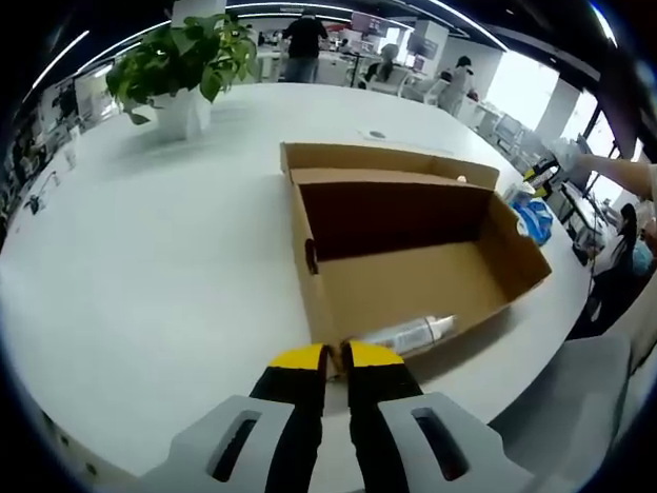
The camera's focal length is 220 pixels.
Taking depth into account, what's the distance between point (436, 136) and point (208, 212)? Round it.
69 centimeters.
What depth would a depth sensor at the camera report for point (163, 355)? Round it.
15 centimeters.
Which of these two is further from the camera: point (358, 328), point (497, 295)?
Point (497, 295).
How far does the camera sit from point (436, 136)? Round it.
61 centimeters.
